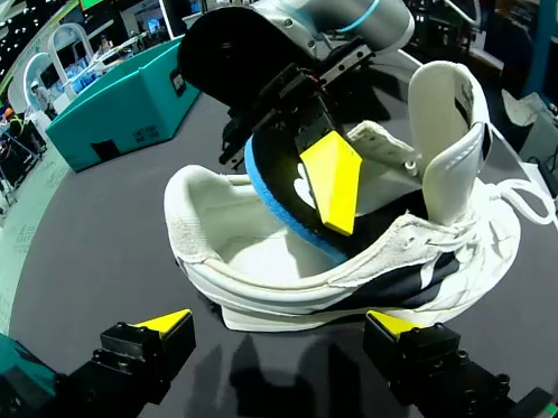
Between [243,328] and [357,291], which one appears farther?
[243,328]

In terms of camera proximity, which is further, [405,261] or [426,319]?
[426,319]

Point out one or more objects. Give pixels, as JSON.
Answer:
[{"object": "insole", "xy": [269, 203]}]

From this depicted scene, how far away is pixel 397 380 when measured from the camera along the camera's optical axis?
0.205 feet

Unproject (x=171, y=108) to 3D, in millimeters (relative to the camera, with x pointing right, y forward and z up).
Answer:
(-192, 368, 184)

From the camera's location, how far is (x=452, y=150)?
6.0cm

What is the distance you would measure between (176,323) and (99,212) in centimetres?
32.4

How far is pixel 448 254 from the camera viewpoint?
11.6cm

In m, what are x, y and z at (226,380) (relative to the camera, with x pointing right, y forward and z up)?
(-0.043, 0.147, -0.133)

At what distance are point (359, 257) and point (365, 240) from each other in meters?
0.022

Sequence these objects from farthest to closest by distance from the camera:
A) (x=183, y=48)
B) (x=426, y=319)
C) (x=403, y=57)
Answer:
(x=403, y=57), (x=426, y=319), (x=183, y=48)

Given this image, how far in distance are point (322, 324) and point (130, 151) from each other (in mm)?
434

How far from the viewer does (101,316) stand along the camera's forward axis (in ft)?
0.623

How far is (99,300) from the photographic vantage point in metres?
0.202

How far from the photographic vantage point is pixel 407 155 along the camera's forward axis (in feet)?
0.395

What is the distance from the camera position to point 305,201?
0.097 m

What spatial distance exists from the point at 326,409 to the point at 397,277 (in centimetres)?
11.6

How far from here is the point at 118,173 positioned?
347 mm
